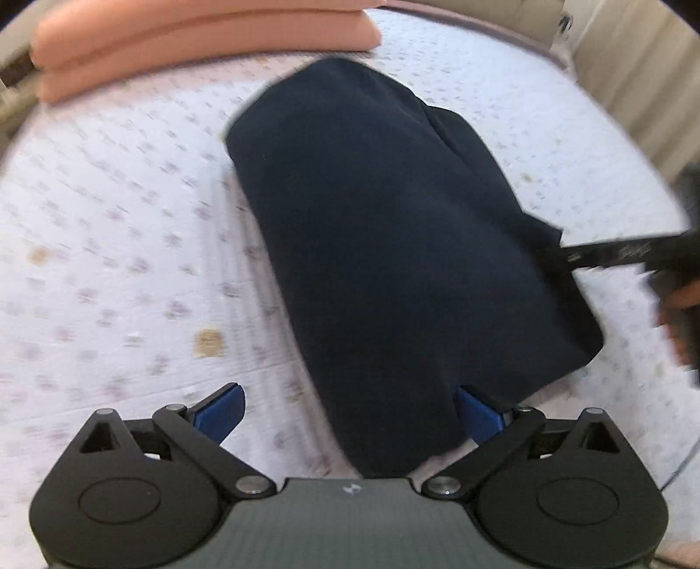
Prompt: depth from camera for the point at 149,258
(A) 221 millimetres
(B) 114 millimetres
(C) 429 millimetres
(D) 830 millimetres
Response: A

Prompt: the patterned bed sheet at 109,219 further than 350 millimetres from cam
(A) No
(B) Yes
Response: A

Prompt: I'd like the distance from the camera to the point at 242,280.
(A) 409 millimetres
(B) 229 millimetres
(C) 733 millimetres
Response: B

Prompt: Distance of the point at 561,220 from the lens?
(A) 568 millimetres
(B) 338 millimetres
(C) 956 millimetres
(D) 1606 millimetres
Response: B

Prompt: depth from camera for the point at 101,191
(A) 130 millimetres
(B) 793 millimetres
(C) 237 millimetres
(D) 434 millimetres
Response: C

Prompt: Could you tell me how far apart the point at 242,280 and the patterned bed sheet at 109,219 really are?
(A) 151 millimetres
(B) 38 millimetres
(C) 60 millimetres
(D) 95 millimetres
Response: A

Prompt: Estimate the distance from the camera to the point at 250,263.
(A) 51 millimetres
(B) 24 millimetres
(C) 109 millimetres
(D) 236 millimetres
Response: D

